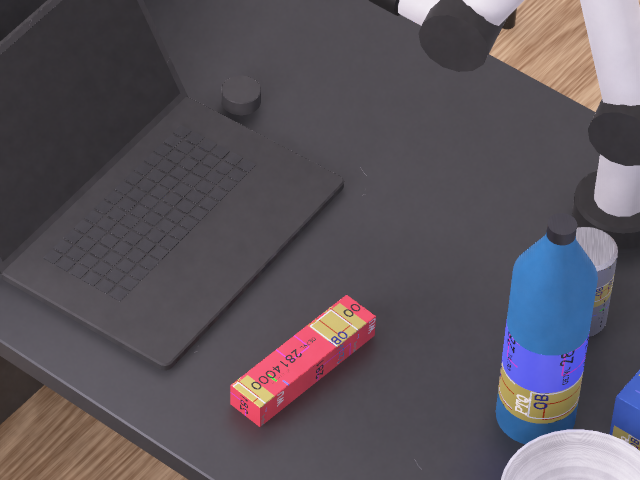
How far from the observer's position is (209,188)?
309.6 centimetres

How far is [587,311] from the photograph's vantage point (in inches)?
107.37

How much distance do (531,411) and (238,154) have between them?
0.529m

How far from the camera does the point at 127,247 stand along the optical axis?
9.942 feet

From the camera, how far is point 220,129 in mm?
3162

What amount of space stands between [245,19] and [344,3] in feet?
0.422

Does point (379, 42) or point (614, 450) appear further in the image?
point (379, 42)

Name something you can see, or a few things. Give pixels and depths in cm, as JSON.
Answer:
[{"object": "bottle", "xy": [546, 334], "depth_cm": 273.1}]

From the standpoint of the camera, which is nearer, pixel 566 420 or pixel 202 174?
pixel 566 420

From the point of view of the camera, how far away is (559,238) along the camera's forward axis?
8.737 ft

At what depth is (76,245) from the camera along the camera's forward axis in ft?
9.946

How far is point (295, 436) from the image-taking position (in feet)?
9.419

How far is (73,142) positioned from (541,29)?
139.8 cm

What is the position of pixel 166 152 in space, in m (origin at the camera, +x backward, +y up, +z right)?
(-3.133, 0.104, -0.182)

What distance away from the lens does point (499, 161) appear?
3.155 m

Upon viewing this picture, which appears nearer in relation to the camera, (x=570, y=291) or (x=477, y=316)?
(x=570, y=291)

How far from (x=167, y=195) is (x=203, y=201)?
43 millimetres

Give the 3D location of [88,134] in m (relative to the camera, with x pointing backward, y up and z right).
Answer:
(-3.083, 0.123, -0.270)
